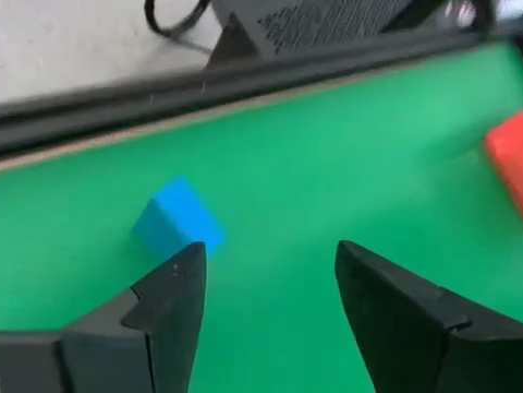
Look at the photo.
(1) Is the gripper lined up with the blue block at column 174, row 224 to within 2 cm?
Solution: No.
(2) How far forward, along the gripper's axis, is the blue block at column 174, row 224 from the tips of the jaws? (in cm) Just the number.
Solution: 2.9
